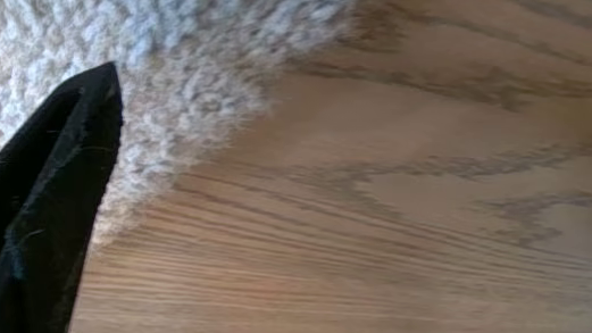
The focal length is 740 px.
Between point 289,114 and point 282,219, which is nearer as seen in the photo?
point 289,114

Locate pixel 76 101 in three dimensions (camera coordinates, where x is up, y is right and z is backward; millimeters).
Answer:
(11, -35, -117)

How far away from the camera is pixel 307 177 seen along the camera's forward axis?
0.737 feet

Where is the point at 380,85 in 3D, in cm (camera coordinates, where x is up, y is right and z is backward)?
(2.1, 2.1, -18.4)

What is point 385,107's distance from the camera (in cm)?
19.5

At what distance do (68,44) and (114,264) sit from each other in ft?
0.46

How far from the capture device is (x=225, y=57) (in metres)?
0.15

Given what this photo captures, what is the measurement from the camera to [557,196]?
257 millimetres

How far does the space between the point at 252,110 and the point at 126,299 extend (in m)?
0.16

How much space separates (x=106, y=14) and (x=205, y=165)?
0.268ft

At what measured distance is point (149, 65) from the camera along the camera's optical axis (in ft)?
0.49

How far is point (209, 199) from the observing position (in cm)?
23.2

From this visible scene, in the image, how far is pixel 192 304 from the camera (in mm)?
320

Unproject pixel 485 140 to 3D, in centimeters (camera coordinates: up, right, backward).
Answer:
(0.8, 5.6, -21.6)

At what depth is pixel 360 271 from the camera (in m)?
0.31

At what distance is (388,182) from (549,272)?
0.454 feet

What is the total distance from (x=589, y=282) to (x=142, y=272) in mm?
209

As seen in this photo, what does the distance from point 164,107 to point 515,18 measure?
0.08 metres

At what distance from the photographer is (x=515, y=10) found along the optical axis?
0.16 metres
